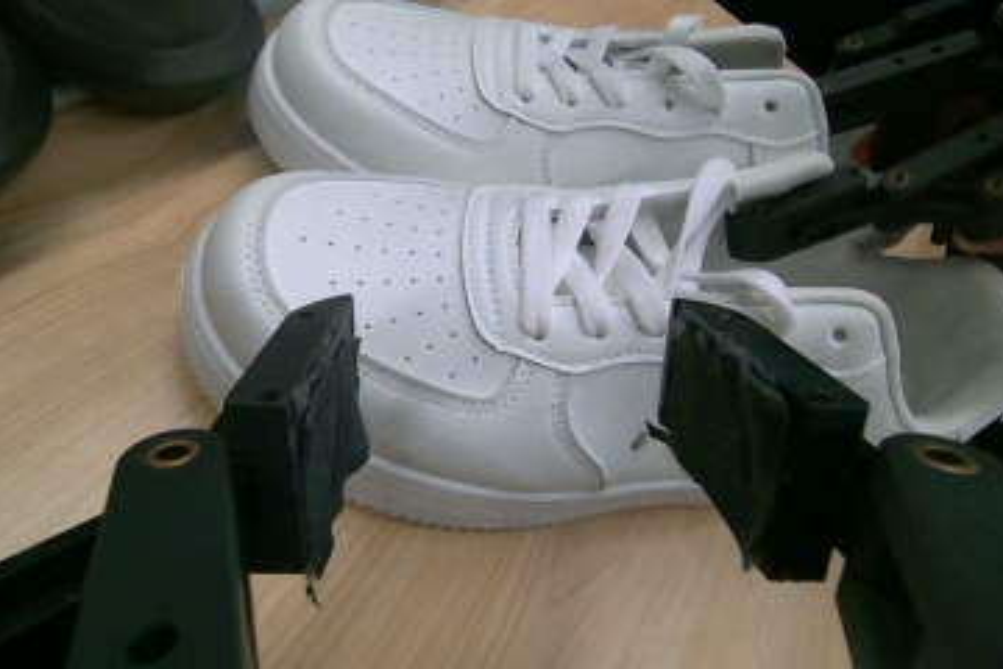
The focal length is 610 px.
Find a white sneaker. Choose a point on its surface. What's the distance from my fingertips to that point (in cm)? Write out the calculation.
Where the fingertips would meet: at (505, 345), depth: about 11.2 cm
White sneaker: at (405, 90), depth: about 21.0 cm
Forward = object depth - fingertip depth = 21.0 - 11.2 = 9.8 cm
Right of the fingertips: about -2.6 cm
Down from the fingertips: about -8.7 cm
Total distance = sqrt(forward^2 + right^2 + down^2) = sqrt(9.8^2 + (-2.6)^2 + (-8.7)^2) = 13.4 cm
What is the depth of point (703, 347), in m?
0.10
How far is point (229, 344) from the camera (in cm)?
15.7
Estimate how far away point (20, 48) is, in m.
0.19
